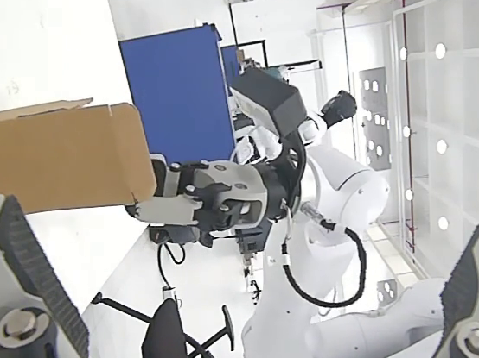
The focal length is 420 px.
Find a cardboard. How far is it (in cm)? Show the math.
Position in the image: (60, 154)
Opposite edges: (36, 105), (45, 209)
Apparent span = sqrt((45 - 36)^2 + (209 - 105)^2) = 104 px
Real span ≈ 8.5 cm
Depth = focal length * real span / apparent span = 420 * 8.5 / 104 = 34.3 cm
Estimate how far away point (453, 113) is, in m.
6.694
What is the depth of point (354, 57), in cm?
685.4
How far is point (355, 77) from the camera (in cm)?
688.2
